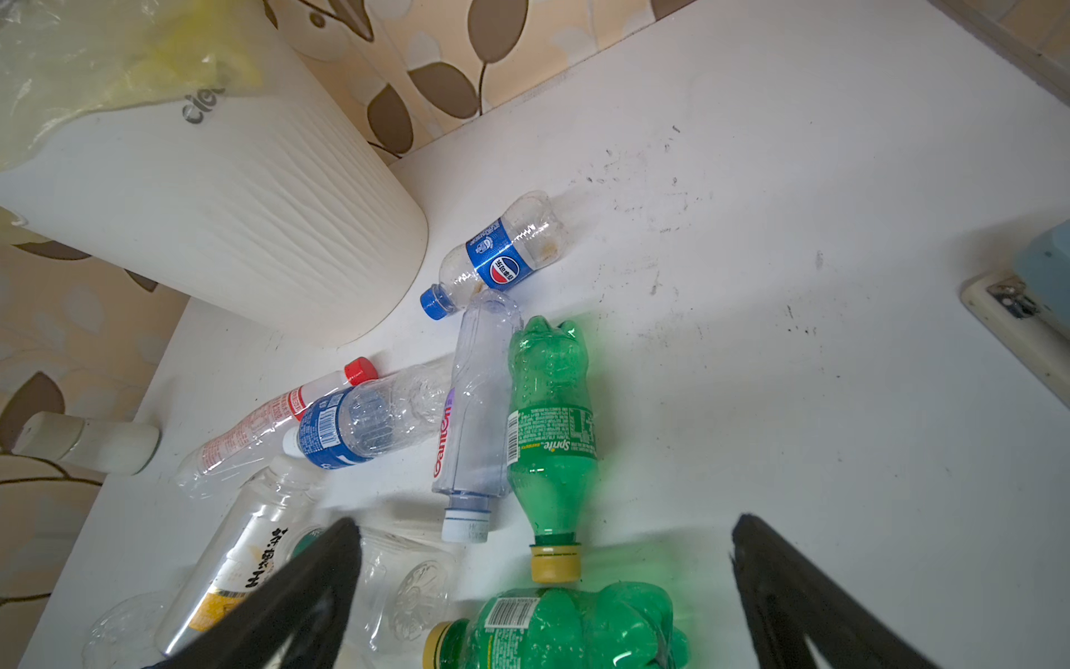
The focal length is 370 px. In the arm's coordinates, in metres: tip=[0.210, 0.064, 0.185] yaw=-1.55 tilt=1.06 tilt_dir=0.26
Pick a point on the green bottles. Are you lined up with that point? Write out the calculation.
Green bottles: pixel (550, 428)
Going straight down, the gripper lands at: (657, 554)
Error right in the image ≈ -0.046 m
Error up in the image ≈ 0.064 m
Image right, in the arm's axes = (cos(yaw), sin(yaw)) = (cos(-1.55), sin(-1.55)) = (0.021, -1.000)
Image up, in the arm's axes = (-sin(yaw), cos(yaw)) = (1.000, 0.021)
Move = error right * image right + error up * image up = -0.046 * (0.021, -1.000) + 0.064 * (1.000, 0.021) = (0.063, 0.047) m
Target = tip + move = (0.210, 0.064) + (0.063, 0.047) = (0.273, 0.111) m
Distance to move = sqrt(0.063^2 + 0.047^2) = 0.079 m
Lined up (within 0.02 m)? 0.079 >= 0.02, so no
